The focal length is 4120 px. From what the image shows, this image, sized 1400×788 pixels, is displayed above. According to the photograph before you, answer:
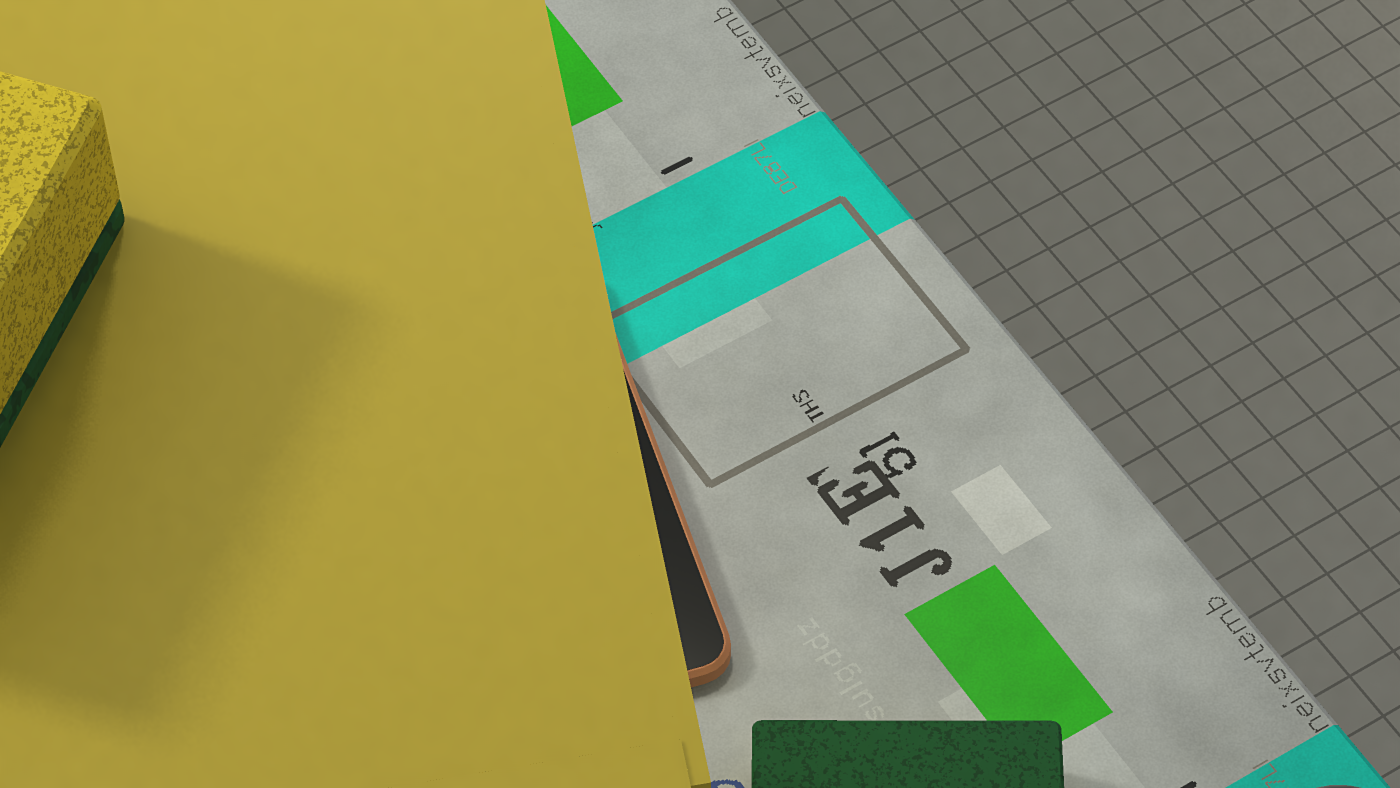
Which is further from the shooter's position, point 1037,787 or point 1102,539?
point 1102,539

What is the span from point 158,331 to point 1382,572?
1.540m

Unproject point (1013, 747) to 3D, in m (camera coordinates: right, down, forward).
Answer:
(0.087, 0.098, 1.143)

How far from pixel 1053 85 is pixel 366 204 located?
1.675 metres

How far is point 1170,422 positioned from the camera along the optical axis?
2.262 meters

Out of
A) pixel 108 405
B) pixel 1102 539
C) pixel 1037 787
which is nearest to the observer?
pixel 108 405

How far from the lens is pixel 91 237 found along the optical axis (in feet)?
2.420

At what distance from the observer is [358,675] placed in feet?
2.284

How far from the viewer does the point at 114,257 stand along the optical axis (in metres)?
0.748

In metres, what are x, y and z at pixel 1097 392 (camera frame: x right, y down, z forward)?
(0.220, -0.001, 2.275)

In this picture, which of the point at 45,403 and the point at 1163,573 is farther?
the point at 1163,573

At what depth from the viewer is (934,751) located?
1142 millimetres

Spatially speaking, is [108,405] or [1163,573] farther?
[1163,573]

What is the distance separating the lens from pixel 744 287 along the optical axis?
1.270 meters

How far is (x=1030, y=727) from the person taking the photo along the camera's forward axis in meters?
1.146

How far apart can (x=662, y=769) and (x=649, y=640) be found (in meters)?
0.026

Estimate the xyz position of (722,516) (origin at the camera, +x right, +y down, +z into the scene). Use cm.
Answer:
(0.7, 3.6, 122.1)

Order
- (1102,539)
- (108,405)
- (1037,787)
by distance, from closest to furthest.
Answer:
(108,405)
(1037,787)
(1102,539)

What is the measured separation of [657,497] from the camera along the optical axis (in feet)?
3.987

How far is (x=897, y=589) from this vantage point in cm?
120.5

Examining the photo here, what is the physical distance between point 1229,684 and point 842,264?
187 mm

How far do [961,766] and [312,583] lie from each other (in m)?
0.460

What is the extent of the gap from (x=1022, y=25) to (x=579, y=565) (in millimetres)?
1751
